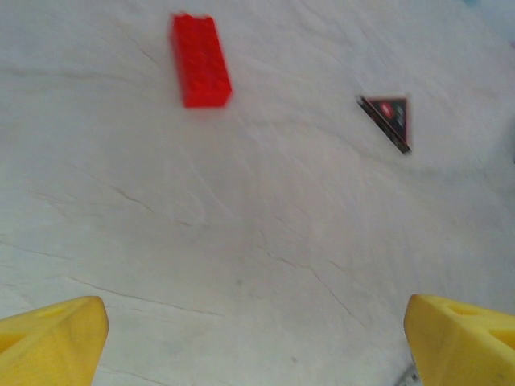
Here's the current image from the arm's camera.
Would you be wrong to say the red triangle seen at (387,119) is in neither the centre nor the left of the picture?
no
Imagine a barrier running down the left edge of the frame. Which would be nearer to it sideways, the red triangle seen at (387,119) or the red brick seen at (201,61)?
the red brick
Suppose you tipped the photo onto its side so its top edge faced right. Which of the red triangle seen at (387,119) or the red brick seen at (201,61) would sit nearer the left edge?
the red triangle
